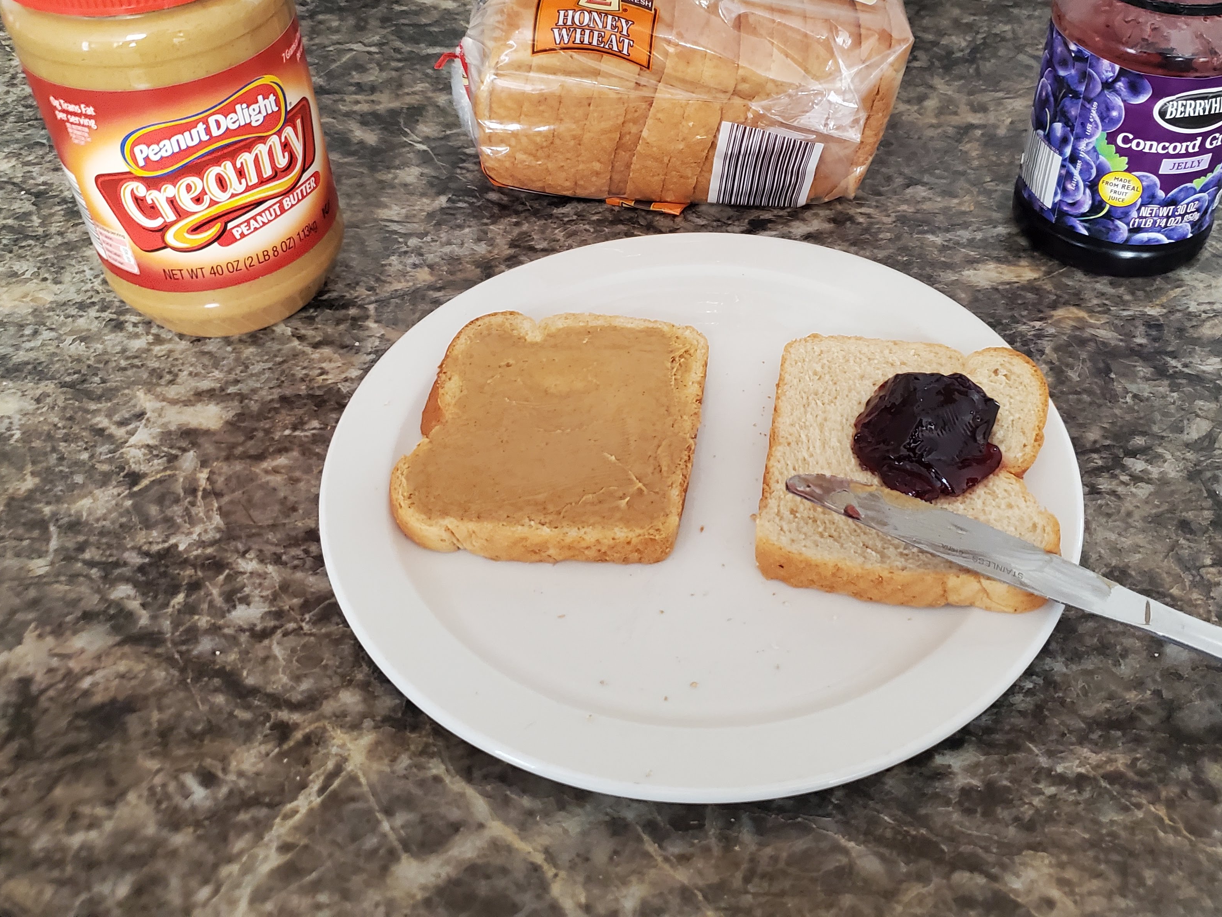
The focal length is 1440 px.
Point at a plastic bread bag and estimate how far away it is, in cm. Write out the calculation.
Position in the image: (679, 67)
Edge pixels: (461, 64), (901, 71)
Size in the image = √((901 - 461)² + (71 - 64)²) = 440 px
Real size ≈ 19.2 cm
Depth = focal length × real size / size in the image = 1440 × 19.2 / 440 = 62.8 cm
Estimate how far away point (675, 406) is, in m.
0.536
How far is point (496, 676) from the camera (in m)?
0.456
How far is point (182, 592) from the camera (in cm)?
49.5
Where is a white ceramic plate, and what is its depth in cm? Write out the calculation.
Position in the image: (701, 608)
Edge pixels: (326, 533), (1076, 558)
Size in the image = √((1076 - 326)² + (558 - 533)²) = 750 px
Real size ≈ 25.1 cm
Depth = focal length × real size / size in the image = 1440 × 25.1 / 750 = 48.2 cm
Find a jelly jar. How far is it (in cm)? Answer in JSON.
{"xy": [1149, 74], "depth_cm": 54.5}
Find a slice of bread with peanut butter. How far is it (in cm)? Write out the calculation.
Position in the image: (556, 439)
Edge pixels: (393, 502), (703, 383)
Size in the image = √((703 - 393)² + (502 - 383)²) = 332 px
Real size ≈ 12.0 cm
Depth = focal length × real size / size in the image = 1440 × 12.0 / 332 = 52.0 cm
